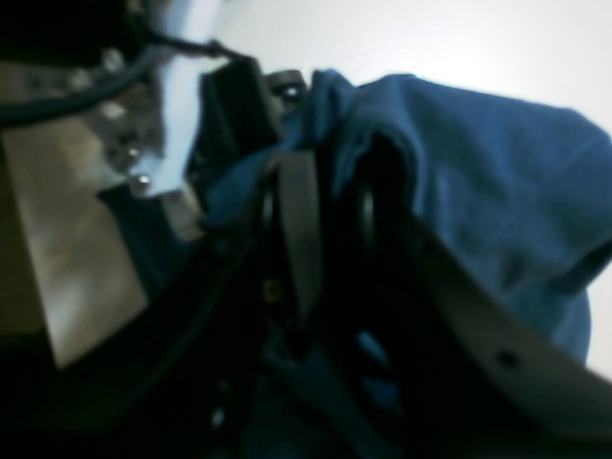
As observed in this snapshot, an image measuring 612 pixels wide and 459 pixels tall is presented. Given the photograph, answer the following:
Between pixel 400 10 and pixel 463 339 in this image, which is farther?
pixel 400 10

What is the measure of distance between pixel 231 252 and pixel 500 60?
8.18 inches

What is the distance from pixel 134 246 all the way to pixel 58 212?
0.034 m

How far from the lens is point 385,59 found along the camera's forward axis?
21.1 cm

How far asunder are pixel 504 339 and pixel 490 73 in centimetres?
20.3

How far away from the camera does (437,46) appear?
0.215 m

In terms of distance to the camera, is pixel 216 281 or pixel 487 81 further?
pixel 487 81

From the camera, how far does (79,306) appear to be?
18.7 cm

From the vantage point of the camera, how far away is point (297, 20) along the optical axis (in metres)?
0.202

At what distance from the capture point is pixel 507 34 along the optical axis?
0.223 meters

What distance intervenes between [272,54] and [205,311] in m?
0.163

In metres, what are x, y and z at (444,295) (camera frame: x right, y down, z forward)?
(0.023, 0.011, 0.069)

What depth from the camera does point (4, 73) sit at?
17.6 centimetres

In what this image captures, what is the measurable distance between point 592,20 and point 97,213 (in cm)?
28.6

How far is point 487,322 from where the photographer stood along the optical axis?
0.207 ft

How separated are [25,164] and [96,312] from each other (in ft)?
0.229

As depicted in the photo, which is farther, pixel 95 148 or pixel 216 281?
pixel 95 148

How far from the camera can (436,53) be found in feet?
0.706

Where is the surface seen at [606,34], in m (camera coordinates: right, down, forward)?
(0.177, -0.115, 0.234)

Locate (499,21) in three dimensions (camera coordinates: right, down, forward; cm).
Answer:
(10.6, -11.5, 22.2)

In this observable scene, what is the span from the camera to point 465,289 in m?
0.071
